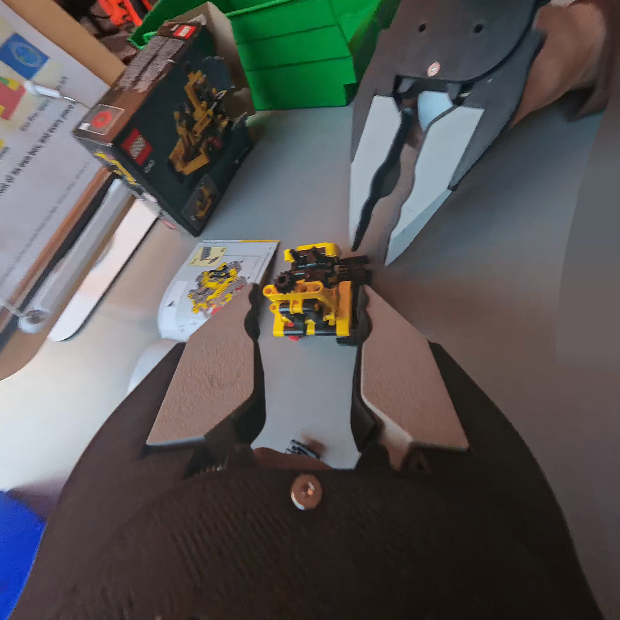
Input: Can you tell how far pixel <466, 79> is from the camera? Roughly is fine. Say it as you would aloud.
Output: fourteen centimetres
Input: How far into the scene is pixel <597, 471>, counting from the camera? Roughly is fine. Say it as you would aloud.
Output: fourteen centimetres
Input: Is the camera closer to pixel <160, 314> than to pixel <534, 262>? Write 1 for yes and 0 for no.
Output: 0
